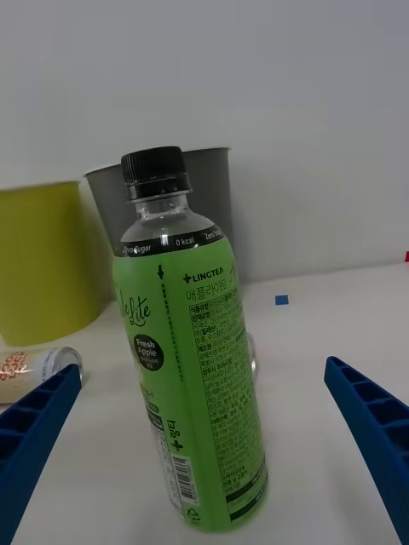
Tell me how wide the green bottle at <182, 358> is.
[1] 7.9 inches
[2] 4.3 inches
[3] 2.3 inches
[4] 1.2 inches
[3] 2.3 inches
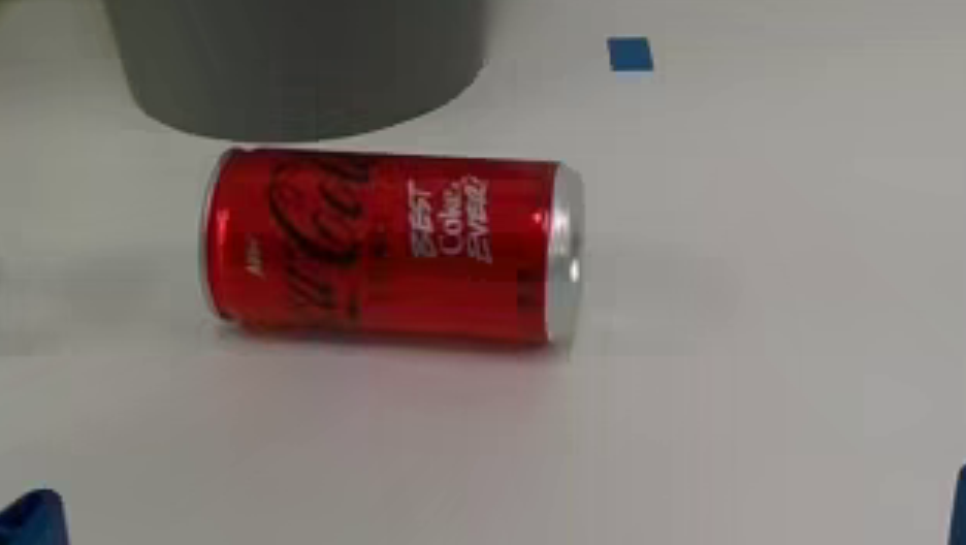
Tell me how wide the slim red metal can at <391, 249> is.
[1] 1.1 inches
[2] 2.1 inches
[2] 2.1 inches
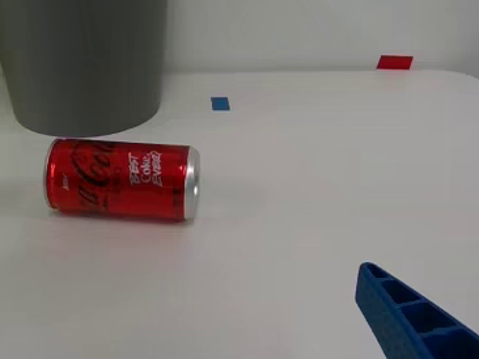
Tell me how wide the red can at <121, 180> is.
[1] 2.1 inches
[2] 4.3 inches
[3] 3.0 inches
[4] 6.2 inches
[1] 2.1 inches
